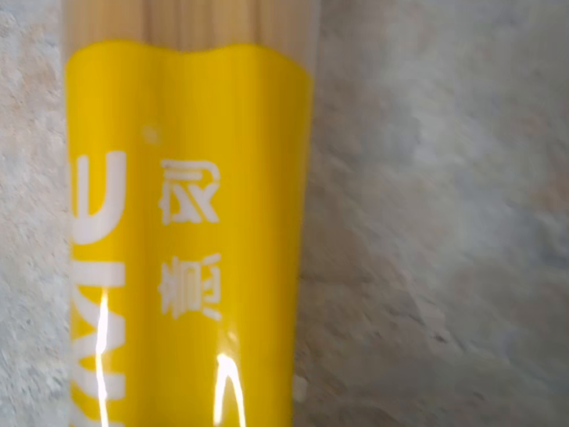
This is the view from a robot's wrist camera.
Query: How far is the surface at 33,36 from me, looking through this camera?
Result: 12.5 cm
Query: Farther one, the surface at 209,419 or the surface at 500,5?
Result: the surface at 500,5
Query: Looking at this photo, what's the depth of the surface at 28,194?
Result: 12.4 cm
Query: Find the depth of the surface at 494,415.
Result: 10.4 cm
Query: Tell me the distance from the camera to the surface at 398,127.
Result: 10.9 cm
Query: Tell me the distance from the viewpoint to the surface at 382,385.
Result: 10.7 cm
